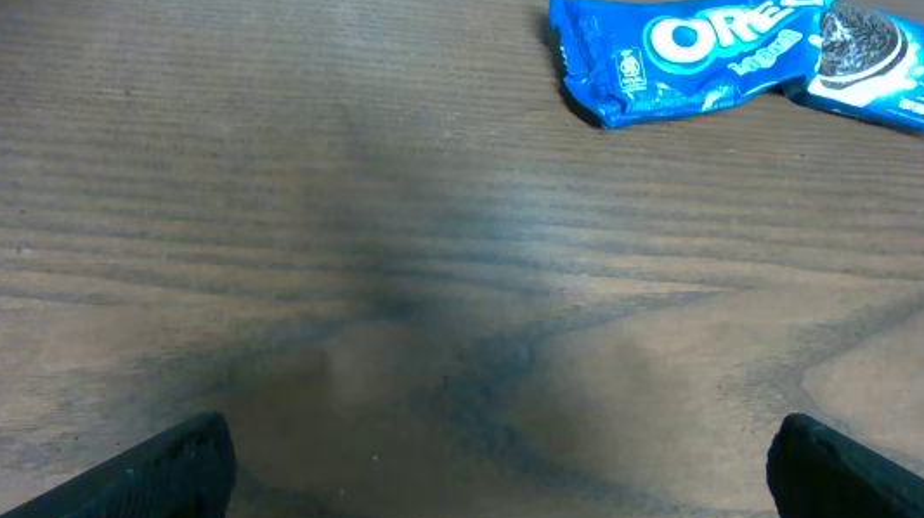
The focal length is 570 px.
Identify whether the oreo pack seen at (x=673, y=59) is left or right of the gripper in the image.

right

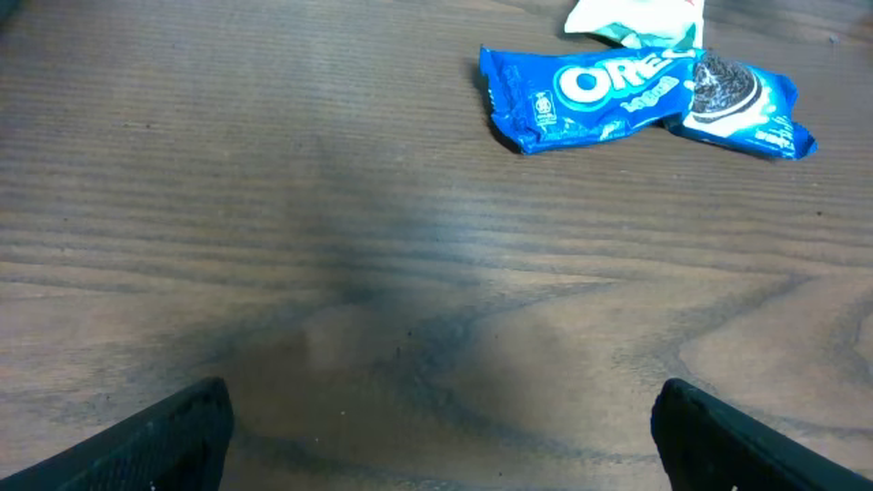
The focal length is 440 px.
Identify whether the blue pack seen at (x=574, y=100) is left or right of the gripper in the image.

right

